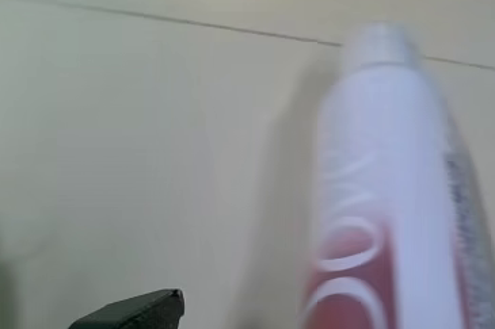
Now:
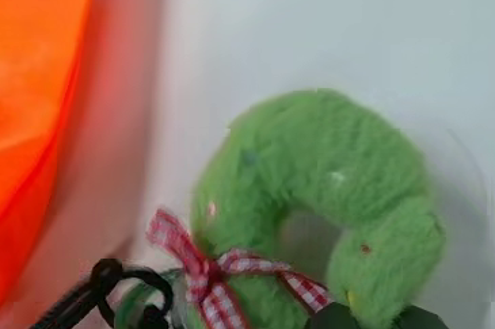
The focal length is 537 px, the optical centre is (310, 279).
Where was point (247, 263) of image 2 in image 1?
out of view
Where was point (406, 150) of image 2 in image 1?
moved
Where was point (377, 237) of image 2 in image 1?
moved
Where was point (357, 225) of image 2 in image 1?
moved
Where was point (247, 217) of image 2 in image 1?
out of view
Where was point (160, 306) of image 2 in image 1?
out of view
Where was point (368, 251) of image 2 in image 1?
moved
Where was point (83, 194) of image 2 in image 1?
out of view
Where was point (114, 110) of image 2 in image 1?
out of view
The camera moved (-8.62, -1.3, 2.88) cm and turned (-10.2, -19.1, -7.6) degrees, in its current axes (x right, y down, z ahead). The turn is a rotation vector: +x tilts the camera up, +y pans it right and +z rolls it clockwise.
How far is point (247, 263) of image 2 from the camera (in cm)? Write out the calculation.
Same point in image 1: out of view, so can't triangulate
Estimated depth ≈ 10.0 cm
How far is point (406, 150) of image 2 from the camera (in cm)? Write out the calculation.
Same point in image 1: it moved, so can't triangulate
Estimated depth ≈ 9.7 cm
